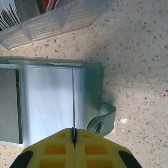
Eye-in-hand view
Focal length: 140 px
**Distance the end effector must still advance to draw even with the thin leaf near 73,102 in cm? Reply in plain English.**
The thin leaf near 73,102 lies ahead of the gripper tips, along the gripper axis, by 5.5 cm.

